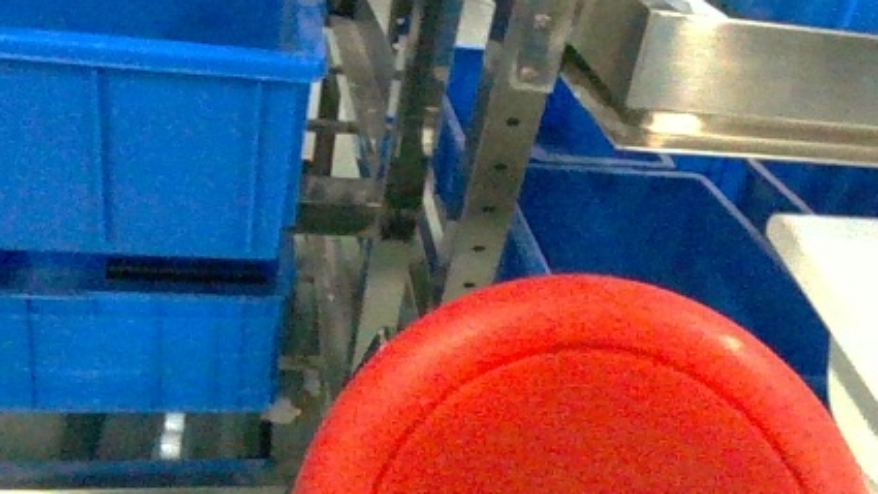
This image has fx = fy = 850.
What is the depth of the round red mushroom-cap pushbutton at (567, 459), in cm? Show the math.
Physical size ≈ 4.6 cm
Edges: (306, 459), (854, 459)
Apparent size = 854 - 306 = 548 px
Distance = focal length · physical size / apparent size = 850 · 4.6 / 548 = 7.1 cm
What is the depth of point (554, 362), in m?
0.072
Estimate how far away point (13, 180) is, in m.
0.514
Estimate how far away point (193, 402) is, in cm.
94.6
